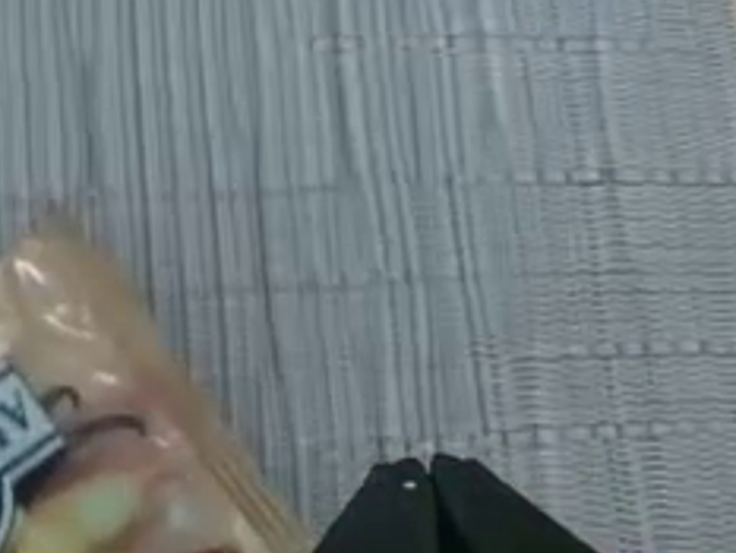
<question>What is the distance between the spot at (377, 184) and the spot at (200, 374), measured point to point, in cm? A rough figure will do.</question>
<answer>around 3 cm</answer>
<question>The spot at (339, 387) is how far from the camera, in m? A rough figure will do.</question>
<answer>around 0.13 m</answer>
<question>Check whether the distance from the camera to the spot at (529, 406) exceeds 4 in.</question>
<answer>yes</answer>
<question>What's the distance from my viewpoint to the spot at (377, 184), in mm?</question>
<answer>around 136 mm</answer>
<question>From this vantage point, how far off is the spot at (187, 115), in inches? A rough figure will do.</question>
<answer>around 5 in</answer>
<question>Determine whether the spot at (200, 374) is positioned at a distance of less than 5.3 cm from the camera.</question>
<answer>no</answer>
